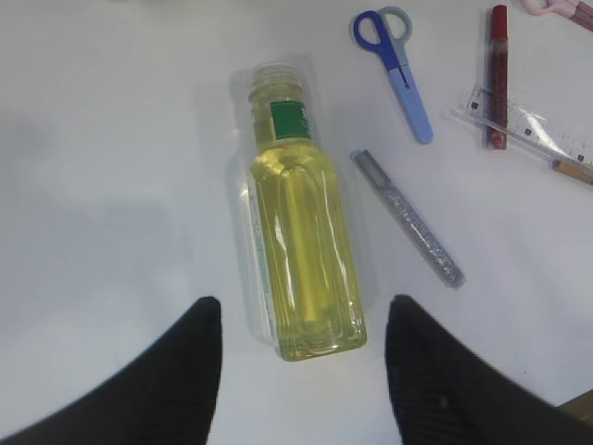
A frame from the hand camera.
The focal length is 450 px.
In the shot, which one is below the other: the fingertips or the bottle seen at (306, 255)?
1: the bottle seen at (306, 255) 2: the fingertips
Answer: 2: the fingertips
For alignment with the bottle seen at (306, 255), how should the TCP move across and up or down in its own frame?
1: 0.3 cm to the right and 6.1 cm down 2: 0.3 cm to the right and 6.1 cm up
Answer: 1: 0.3 cm to the right and 6.1 cm down
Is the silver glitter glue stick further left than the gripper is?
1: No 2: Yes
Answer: 1: No
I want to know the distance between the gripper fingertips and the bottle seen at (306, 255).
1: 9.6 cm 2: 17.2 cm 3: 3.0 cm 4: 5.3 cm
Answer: 2: 17.2 cm
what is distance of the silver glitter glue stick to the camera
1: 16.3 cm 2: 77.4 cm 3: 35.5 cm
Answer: 3: 35.5 cm
